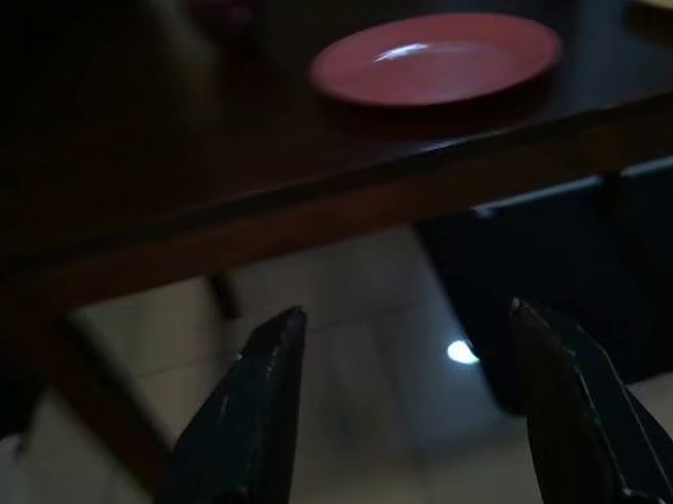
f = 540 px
Estimate how far from the lens the pink plate at 435,57 is. (in centimetres) No need to be exact. Answer: 50
Estimate depth: the surface at 536,129. (in centimetres) No need to be exact. Answer: 39
Please compute the straight-line distance between the pink plate at 435,57 and the surface at 367,197. (in centimetres) No need to be exact. Answer: 18
What depth does the camera see the surface at 382,185 at, in centimetres? No need to be exact. Answer: 40
what depth is the surface at 399,484 at
(in centimetres) No need to be exact. Answer: 88
